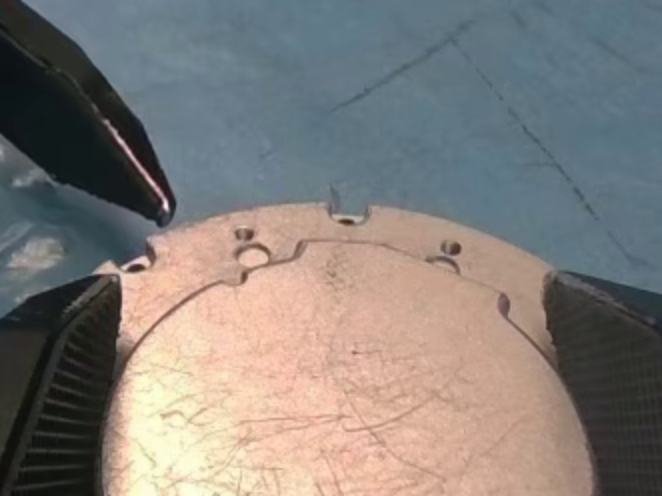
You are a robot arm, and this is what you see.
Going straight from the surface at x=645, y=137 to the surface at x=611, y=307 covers fourteen centimetres.
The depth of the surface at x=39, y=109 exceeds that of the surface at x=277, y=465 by seven centimetres.
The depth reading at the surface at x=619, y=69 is twenty-four centimetres.
